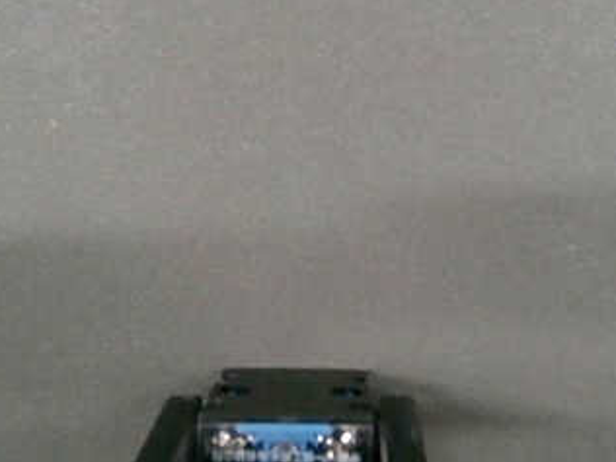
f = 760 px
The distance from the camera to point (x=182, y=115) comes out to six inches.
Point (x=195, y=316) is at a depth of seven inches.
From the viewpoint of this photo, point (x=49, y=178) is six inches away.
Measured from the camera, point (x=529, y=414) is seven inches away.
The distance from the camera to point (x=609, y=375) comes out to seven inches.
